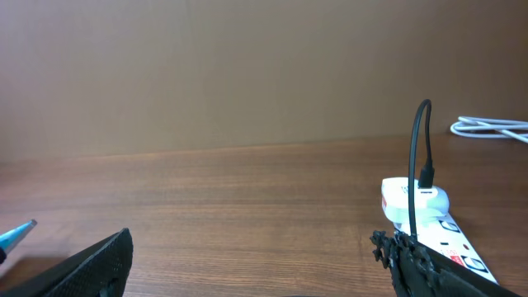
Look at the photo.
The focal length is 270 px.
(1) Moving forward 16 inches along where it's aimed, does the hand stay short of the white plug at (x=431, y=200)? Reply YES or NO.
Solution: NO
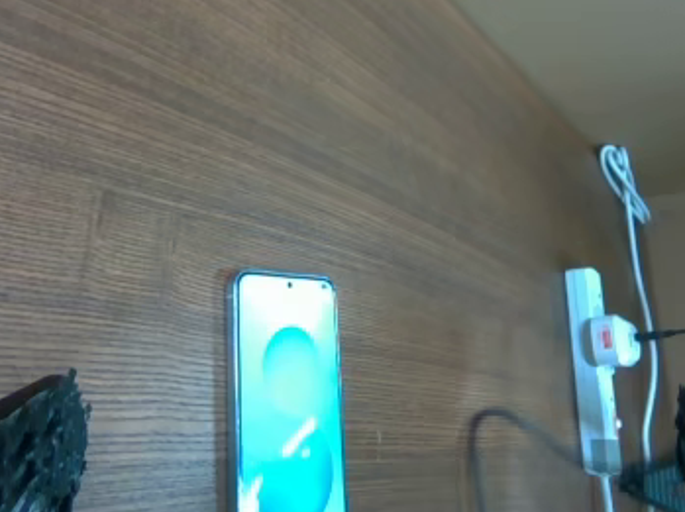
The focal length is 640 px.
(2) Moving forward 10 inches along where it's aimed, does the hand stay short of the phone at (x=285, y=316)? Reply YES or NO.
Solution: NO
